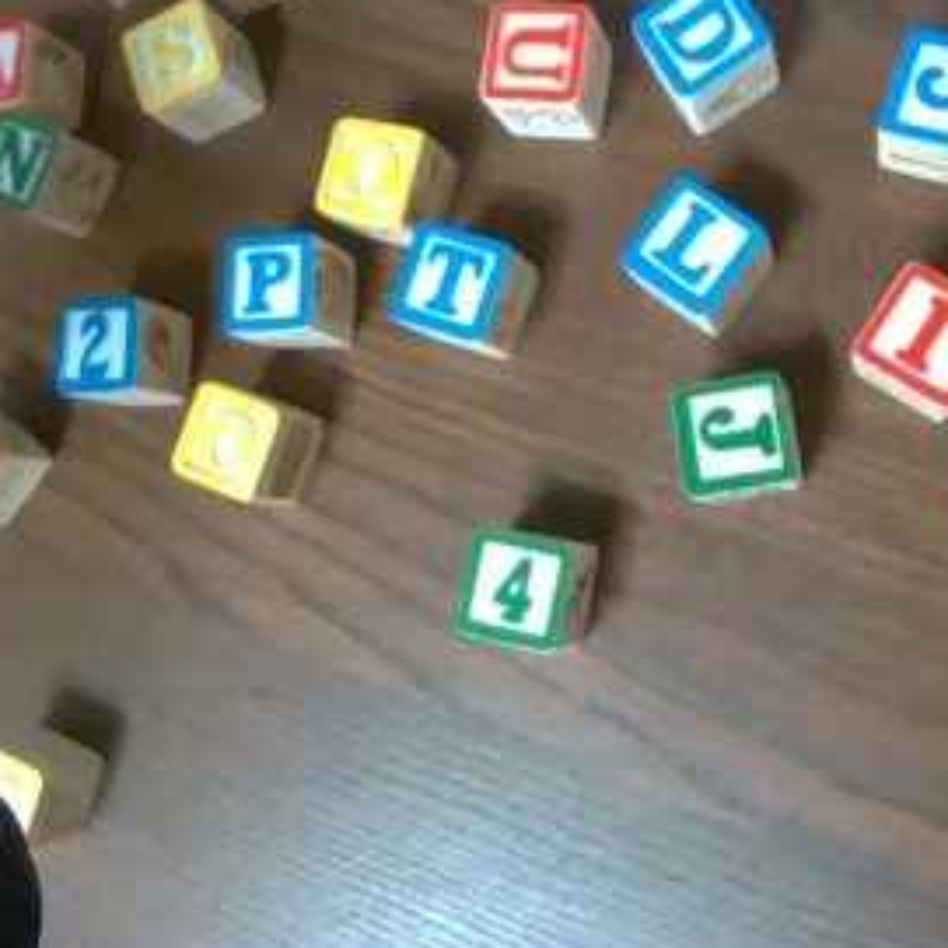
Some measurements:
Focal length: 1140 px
[request] A bar sliding in from the left side of the image would reach which one last, the yellow-faced cube seen at 246,449 or the red-edged block seen at 928,337?
[reply] the red-edged block
[request] In a mirror-image copy of the picture, is the yellow-faced cube seen at 246,449 farther right than the red-edged block seen at 928,337?
[reply] yes
